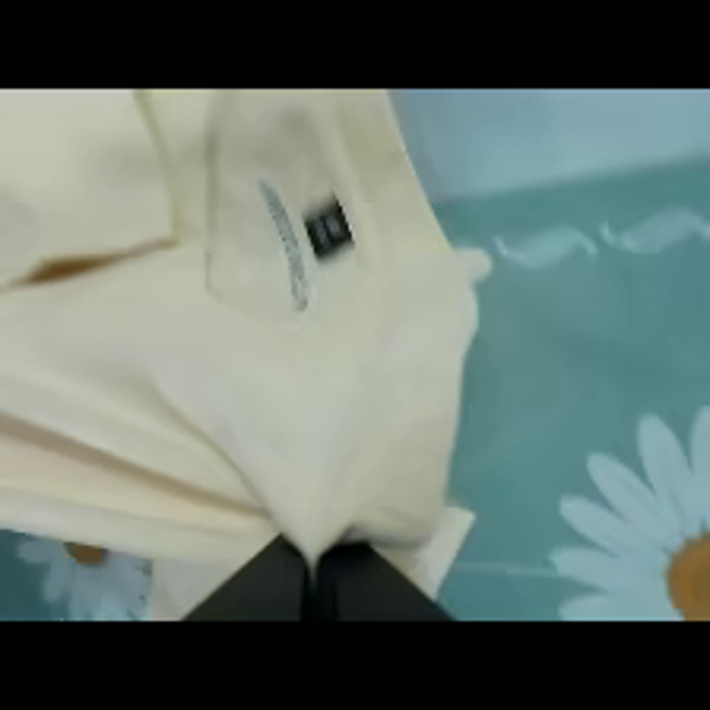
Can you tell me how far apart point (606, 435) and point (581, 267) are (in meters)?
0.063

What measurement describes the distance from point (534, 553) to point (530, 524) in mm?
12

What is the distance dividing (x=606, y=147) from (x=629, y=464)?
0.370 ft

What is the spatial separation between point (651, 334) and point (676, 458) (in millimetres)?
46

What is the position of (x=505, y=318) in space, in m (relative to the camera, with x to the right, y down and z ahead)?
(0.074, -0.029, 0.273)

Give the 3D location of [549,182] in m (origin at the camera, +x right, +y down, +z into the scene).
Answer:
(0.083, -0.073, 0.249)

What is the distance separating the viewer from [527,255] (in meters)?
0.261

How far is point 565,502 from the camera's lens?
28.2cm

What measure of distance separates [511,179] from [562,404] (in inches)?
3.35

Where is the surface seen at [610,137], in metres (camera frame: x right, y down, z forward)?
(0.097, -0.083, 0.235)

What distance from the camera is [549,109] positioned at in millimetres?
239

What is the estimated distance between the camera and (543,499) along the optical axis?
28.6 centimetres

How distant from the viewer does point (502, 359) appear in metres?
0.279

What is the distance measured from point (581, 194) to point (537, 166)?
0.70 inches

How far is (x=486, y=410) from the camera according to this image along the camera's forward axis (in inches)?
11.32

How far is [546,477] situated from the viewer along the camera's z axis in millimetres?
283

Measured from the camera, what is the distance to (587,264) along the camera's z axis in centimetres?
25.3

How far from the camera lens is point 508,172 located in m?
0.253
